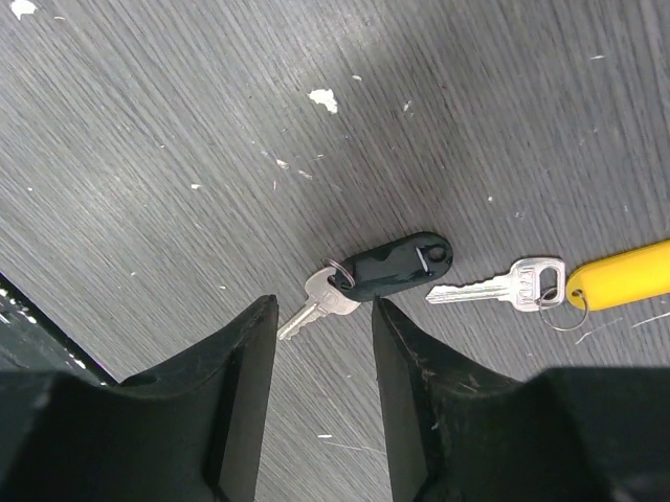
Moving sideways, through which edge could the yellow tag at (620, 277) leave the frame only after the longer trip: left or right? Return JSON.

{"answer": "left"}

If a robot asked for the rightmost of the yellow tag at (620, 277) and the black tag at (400, 264) picked the yellow tag at (620, 277), did it make a mistake? Return JSON.

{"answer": "no"}

